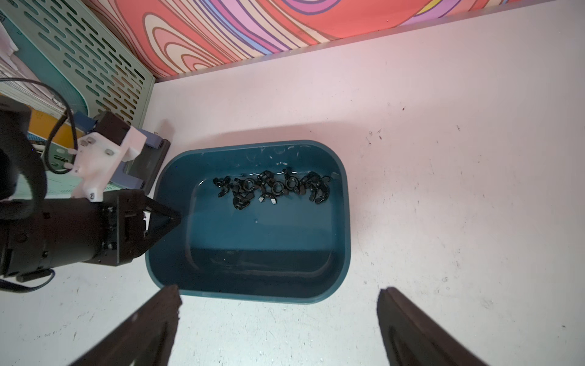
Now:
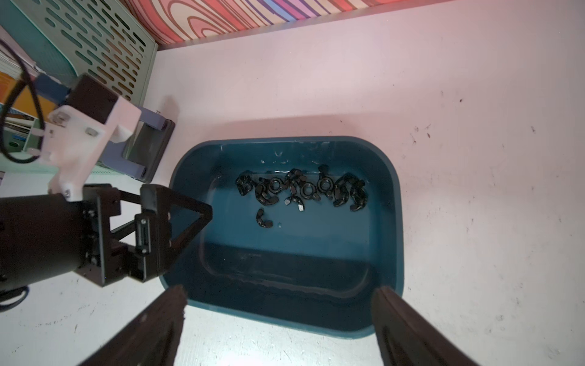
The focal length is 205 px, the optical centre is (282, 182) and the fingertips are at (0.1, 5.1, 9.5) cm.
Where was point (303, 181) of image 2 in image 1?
[272, 181]
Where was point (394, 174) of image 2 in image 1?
[342, 170]
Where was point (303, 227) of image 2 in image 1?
[276, 220]
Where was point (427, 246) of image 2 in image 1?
[384, 227]
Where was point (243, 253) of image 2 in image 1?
[225, 247]
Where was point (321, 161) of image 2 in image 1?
[288, 163]
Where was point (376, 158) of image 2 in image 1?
[330, 157]
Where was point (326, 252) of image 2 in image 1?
[296, 240]
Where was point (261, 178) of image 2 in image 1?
[236, 178]
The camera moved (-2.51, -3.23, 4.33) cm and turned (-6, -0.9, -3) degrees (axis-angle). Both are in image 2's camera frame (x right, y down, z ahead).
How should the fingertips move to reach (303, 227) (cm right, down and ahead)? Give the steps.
In image 1: (276, 220)
Lens distortion: small
Without the rotation = (276, 220) rotated by (6, 0.9, 3) degrees = (278, 198)
Parallax in y = 198 - 227 = -29 px
Pixels from centre = 198 - 182 = 16 px
Depth = (focal length · move down - pixels from centre · move ahead) / parallax = (205 · (-3.23) - 16 · 4.33) / (-29) = (-662.15 - 69.28) / (-29) = -731.43 / (-29) = 25.2 cm
Right of the camera ≈ 2.6 cm
Down from the camera ≈ 5.2 cm
Offset = (right, down, depth) - fingertips = (2.6, 5.2, 25.2) - (0.1, 5.1, 9.5) = (2.5, 0.1, 15.7) cm
Would the fingertips close on that exact spot? no
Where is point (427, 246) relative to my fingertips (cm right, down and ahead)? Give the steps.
In image 1: (384, 227)
Lens distortion: small
Without the rotation = (384, 227) rotated by (6, 0.9, 3) degrees = (384, 210)
Parallax in x = 384 - 427 = -43 px
Pixels from centre = 384 - 282 = 102 px
Depth = (focal length · move right - pixels from centre · move ahead) / parallax = (205 · (-2.51) - 102 · 4.33) / (-43) = (-514.55 - 441.66) / (-43) = -956.21 / (-43) = 22.2 cm
Right of the camera ≈ 15.8 cm
Down from the camera ≈ 6.5 cm
Offset = (right, down, depth) - fingertips = (15.8, 6.5, 22.2) - (0.1, 5.1, 9.5) = (15.7, 1.4, 12.7) cm
Would the fingertips close on that exact spot? no
